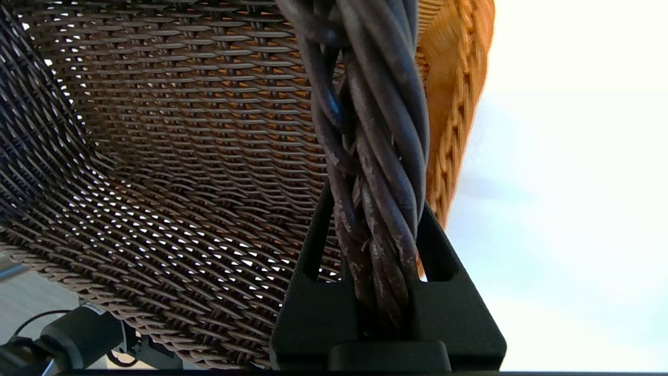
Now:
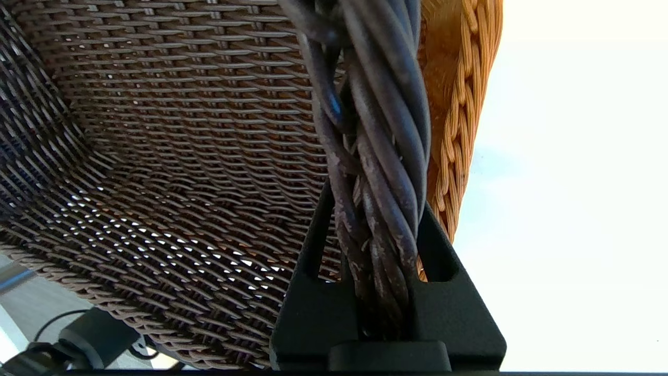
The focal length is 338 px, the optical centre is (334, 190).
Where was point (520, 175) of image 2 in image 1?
[500, 203]
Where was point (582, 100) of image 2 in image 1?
[553, 142]
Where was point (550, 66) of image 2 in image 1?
[528, 112]
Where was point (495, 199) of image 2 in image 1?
[477, 224]
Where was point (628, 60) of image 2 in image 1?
[589, 113]
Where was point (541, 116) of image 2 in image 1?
[519, 153]
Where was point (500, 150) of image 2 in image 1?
[484, 180]
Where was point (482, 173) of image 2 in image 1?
[467, 200]
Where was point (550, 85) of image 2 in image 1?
[527, 127]
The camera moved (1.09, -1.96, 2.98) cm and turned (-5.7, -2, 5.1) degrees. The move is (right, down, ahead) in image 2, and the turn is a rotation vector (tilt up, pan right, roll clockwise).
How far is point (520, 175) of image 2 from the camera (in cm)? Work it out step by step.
Same point in image 1: (500, 203)
Lens distortion: small
With the camera's turn undone = (500, 203) rotated by (5.7, 2, -5.1) degrees = (514, 154)
Shift in y = 154 − 175 = -21 px
Pixels from centre = 154 − 190 = -36 px
Depth = (focal length × move down − pixels from centre × move ahead) ÷ shift = (338 × (-1.96) − (-36) × 2.98) ÷ (-21) = (-662.48 − (-107.28)) ÷ (-21) = -555.2 ÷ (-21) = 26.4 cm
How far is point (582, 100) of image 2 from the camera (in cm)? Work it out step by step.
Same point in image 1: (553, 142)
Lens distortion: small
With the camera's turn undone = (553, 142) rotated by (5.7, 2, -5.1) degrees = (568, 85)
Shift in y = 85 − 100 = -15 px
Pixels from centre = 85 − 190 = -105 px
Depth = (focal length × move down − pixels from centre × move ahead) ÷ shift = (338 × (-1.96) − (-105) × 2.98) ÷ (-15) = (-662.48 − (-312.9)) ÷ (-15) = -349.58 ÷ (-15) = 23.3 cm
